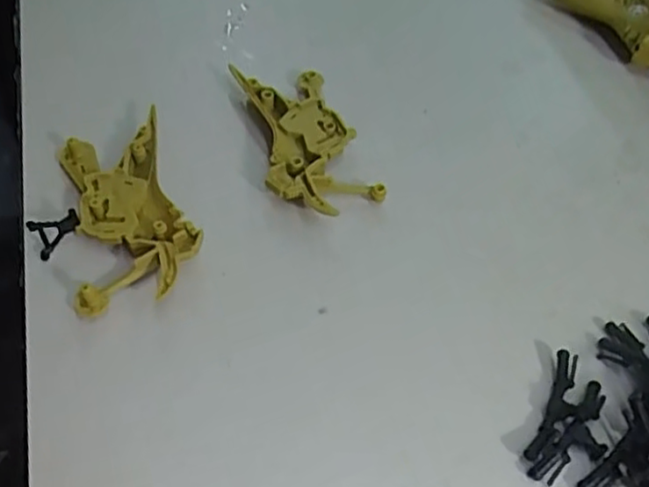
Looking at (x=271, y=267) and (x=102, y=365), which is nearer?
(x=102, y=365)

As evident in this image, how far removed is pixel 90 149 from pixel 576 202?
0.24 metres

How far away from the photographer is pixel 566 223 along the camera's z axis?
332 mm

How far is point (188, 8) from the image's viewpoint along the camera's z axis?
1.349 ft

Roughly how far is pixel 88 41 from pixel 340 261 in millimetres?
139

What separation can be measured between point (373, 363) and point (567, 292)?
0.10 m

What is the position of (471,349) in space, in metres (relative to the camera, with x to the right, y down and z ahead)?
(0.061, 0.044, 0.285)

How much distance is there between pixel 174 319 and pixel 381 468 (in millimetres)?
98

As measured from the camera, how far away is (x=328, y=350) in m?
0.28

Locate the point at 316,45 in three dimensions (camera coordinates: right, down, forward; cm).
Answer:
(-0.5, -12.8, 44.5)

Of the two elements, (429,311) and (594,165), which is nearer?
(429,311)

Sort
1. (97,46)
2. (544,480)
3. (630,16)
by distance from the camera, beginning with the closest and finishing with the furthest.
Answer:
(544,480), (97,46), (630,16)

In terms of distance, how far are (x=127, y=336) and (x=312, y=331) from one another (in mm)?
73

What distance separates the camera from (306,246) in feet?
1.00

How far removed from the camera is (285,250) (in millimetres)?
300

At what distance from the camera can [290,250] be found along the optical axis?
0.987 ft

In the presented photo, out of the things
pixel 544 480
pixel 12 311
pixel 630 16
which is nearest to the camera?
pixel 544 480

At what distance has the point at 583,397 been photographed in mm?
270

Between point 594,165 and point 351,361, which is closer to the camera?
point 351,361

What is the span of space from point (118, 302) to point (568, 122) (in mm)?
249

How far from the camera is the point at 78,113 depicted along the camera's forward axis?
1.243ft

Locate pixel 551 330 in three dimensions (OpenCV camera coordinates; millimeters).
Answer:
(96, 37, 292)

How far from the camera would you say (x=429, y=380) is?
0.28 meters
